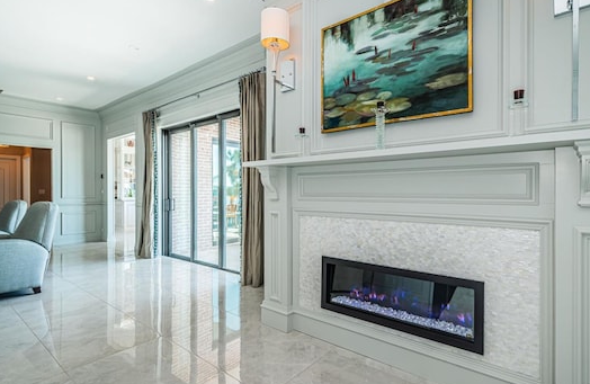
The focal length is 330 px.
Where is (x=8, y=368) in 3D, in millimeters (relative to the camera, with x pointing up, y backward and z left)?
(-1107, -2187, 1777)

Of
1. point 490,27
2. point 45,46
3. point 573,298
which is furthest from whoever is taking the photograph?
point 45,46

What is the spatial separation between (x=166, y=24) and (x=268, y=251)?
2684 mm

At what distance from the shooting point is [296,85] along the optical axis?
2.61m

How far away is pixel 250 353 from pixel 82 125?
23.7 feet

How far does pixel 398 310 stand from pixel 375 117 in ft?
4.06

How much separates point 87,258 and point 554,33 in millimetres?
6615

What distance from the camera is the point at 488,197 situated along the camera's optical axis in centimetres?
169

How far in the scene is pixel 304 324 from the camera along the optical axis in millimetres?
2567

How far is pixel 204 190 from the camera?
5264 mm

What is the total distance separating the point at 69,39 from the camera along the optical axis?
4150 millimetres

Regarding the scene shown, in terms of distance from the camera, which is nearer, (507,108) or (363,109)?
(507,108)

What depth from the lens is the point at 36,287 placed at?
3853mm

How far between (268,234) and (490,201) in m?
1.72

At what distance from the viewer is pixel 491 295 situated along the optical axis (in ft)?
5.46

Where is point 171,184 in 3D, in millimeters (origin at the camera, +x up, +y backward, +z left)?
(126, -5878, 2090)

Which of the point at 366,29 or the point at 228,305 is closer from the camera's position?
the point at 366,29

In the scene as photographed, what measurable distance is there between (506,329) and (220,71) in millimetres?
4349

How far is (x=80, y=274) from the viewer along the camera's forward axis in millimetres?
4701

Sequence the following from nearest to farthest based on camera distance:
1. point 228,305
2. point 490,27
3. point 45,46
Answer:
point 490,27 → point 228,305 → point 45,46

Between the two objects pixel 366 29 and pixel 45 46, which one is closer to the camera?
pixel 366 29

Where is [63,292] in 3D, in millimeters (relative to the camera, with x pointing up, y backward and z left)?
(-1120, -3869, 2551)

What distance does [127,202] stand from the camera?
30.1 ft
